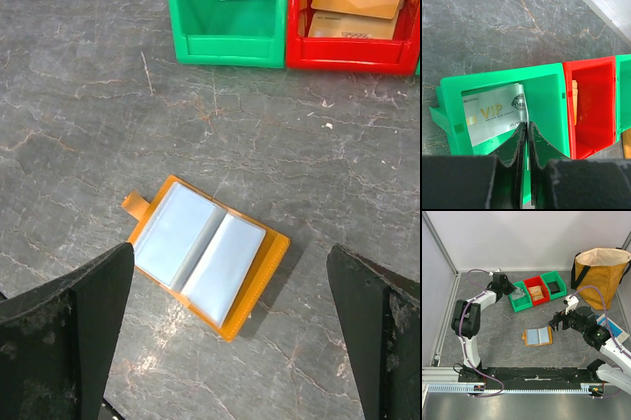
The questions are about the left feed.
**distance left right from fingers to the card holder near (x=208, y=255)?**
From here, 2.2 cm to the left.

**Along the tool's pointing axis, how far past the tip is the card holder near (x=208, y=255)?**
Roughly 9.7 cm ahead of the tips.

